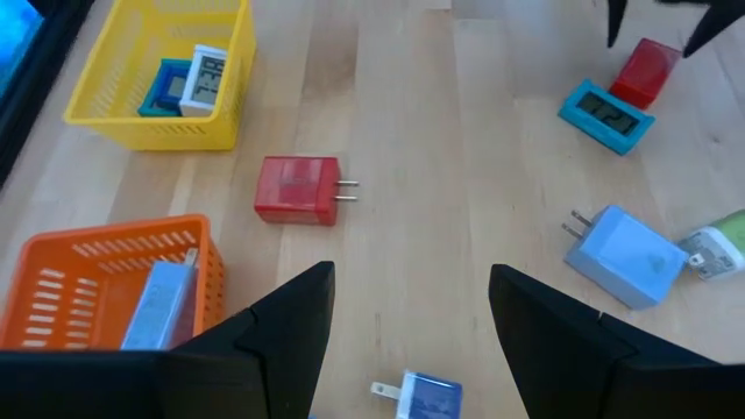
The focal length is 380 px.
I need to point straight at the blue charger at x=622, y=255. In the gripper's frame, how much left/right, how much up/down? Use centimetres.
right 14.8 cm, down 5.2 cm
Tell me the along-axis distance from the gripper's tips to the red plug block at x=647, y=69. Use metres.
about 0.243 m
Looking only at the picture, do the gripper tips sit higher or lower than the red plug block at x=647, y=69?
lower
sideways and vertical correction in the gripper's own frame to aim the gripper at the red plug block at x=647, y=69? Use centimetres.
right 21.9 cm, up 6.3 cm
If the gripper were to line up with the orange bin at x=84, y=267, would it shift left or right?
left
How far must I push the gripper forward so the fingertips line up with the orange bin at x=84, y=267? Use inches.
about 5.0 in
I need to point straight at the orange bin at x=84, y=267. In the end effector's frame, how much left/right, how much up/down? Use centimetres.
left 20.7 cm, down 6.4 cm
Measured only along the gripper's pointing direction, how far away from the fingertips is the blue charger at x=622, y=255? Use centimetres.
about 12.1 cm
